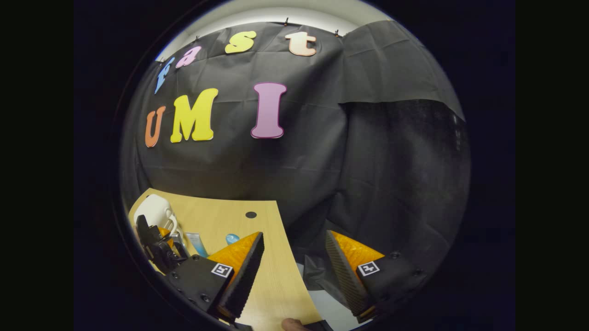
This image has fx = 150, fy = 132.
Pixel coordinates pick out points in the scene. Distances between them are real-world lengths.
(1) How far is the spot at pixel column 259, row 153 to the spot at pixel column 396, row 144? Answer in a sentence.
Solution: Taking depth into account, the spot at pixel column 259, row 153 and the spot at pixel column 396, row 144 are 66.9 centimeters apart.
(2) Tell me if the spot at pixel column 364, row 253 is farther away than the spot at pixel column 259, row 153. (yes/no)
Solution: no
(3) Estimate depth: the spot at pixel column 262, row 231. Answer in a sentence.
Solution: The distance from the camera to the spot at pixel column 262, row 231 is 50.9 centimeters.
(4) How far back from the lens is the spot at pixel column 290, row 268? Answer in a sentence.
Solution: In camera coordinates, the spot at pixel column 290, row 268 has a depth of 34.1 centimeters.
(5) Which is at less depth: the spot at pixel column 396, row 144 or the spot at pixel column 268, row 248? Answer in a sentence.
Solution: Out of the spot at pixel column 396, row 144 and the spot at pixel column 268, row 248, closest to the camera is the spot at pixel column 268, row 248.
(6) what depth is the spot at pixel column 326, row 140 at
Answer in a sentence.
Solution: The camera is separated from the spot at pixel column 326, row 140 by 79.7 centimeters.
